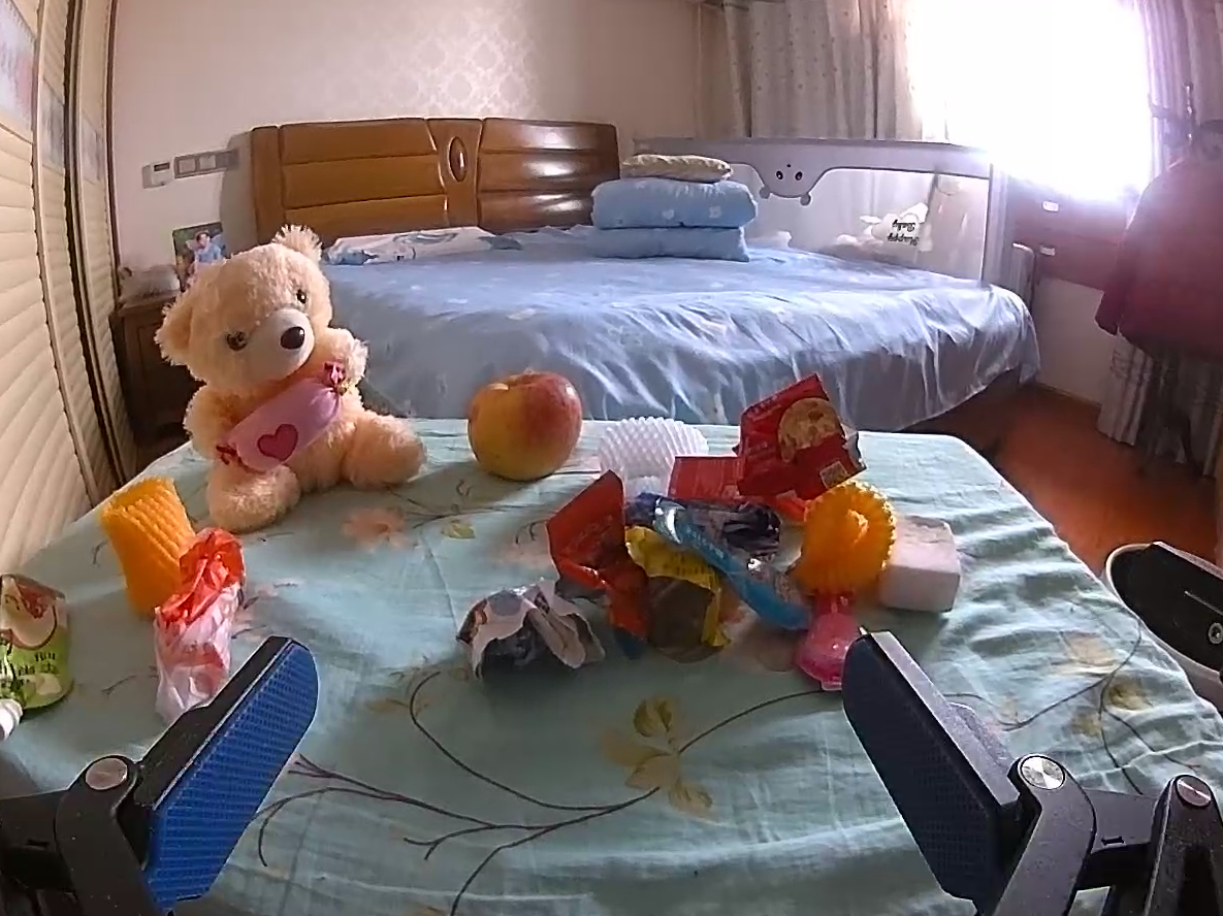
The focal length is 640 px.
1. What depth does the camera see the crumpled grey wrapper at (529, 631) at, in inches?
11.6 inches
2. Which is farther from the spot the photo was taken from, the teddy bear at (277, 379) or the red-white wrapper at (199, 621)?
The teddy bear
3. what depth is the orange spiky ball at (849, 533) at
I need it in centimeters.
33.6 centimeters
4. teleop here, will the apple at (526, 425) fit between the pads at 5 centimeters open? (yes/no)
No
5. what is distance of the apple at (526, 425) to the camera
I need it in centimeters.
49.0 centimeters
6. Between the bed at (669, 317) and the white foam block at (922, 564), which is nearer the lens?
The white foam block
